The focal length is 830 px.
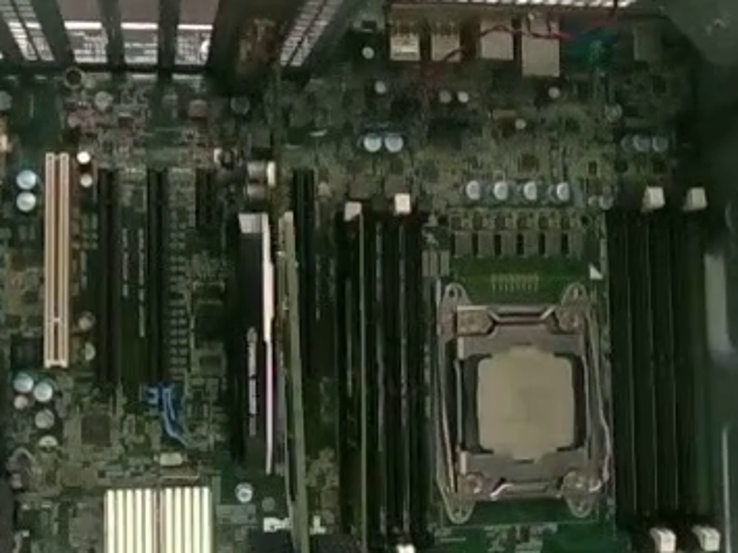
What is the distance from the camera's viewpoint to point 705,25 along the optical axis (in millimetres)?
335

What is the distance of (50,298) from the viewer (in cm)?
31.0

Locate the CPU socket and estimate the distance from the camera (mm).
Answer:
(516,406), 366 mm

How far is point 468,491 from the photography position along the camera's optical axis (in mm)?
363

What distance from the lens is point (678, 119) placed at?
39.9 cm

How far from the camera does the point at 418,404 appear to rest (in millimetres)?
360

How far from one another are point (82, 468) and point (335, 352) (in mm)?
116

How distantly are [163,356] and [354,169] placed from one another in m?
0.114

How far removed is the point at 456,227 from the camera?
370mm

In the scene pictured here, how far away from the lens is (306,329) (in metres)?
0.344

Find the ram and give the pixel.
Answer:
[292,371]

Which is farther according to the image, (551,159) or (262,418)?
(551,159)

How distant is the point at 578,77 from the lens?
1.271 feet

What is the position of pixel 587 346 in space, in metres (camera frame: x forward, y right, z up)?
(0.380, 0.094, -0.030)

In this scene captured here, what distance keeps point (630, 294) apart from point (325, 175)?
14.8 centimetres

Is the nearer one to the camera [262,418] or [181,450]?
[262,418]

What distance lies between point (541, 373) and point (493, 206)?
2.95 inches

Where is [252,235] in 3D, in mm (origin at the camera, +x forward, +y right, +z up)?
(277, -40, 14)

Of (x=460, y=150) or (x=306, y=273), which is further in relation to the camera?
(x=460, y=150)
